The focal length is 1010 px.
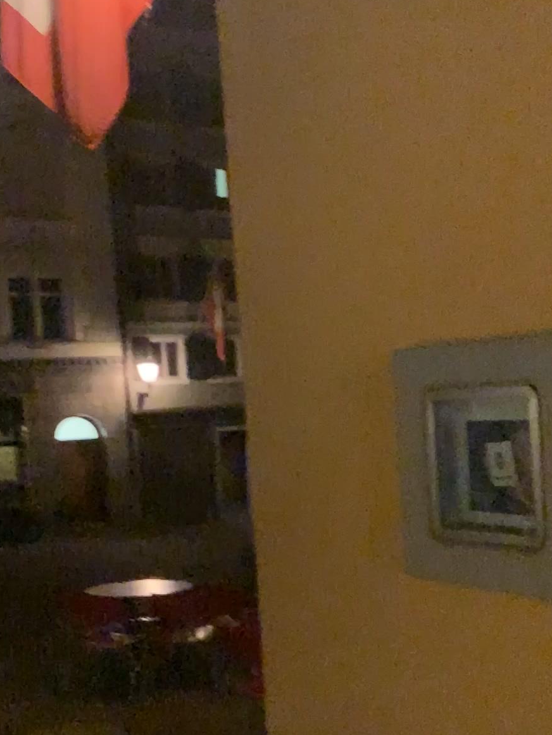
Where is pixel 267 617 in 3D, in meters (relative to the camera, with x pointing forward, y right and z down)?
(3.82, -0.03, 0.95)

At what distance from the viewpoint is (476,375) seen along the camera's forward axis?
2825 mm

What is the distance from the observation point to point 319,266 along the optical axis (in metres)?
3.49

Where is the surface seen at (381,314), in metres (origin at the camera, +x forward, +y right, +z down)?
(3.22, 0.33, -0.17)

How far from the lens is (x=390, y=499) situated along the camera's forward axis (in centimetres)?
320

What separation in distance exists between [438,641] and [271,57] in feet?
6.86

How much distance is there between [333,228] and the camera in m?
3.41

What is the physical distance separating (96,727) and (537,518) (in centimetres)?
278

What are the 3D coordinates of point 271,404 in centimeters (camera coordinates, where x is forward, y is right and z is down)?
(372, -1, 14)

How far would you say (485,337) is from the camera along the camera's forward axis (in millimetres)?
2833

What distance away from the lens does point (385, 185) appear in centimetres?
319

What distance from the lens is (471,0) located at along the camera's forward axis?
286 centimetres

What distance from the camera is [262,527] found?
3.81 meters

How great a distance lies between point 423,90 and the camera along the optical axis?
3.04 metres
